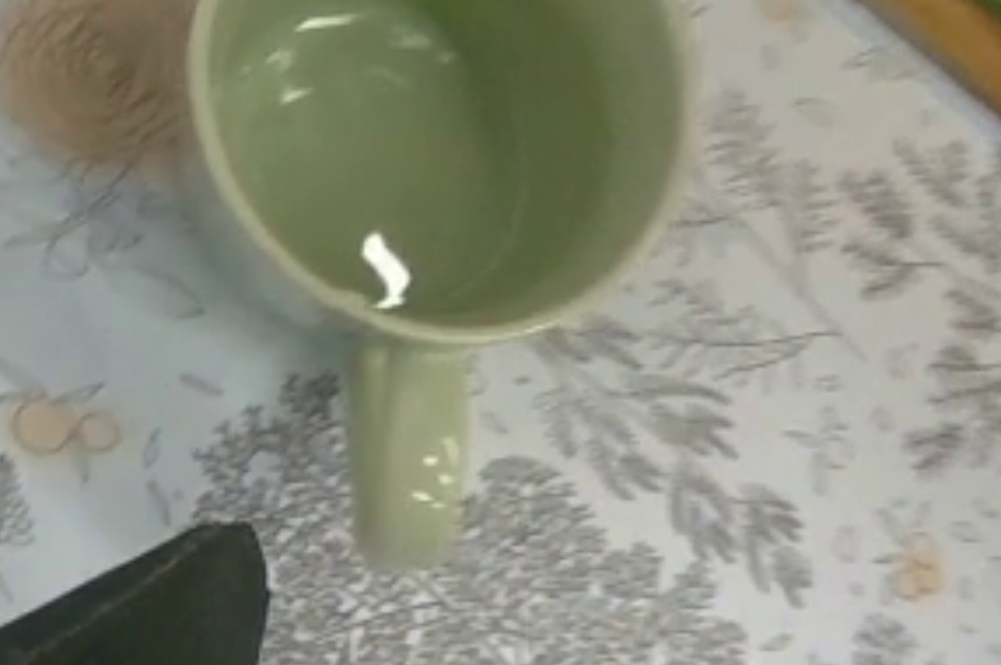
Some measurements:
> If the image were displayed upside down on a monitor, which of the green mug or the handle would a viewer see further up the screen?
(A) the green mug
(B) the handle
B
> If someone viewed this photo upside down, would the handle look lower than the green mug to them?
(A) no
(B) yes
A
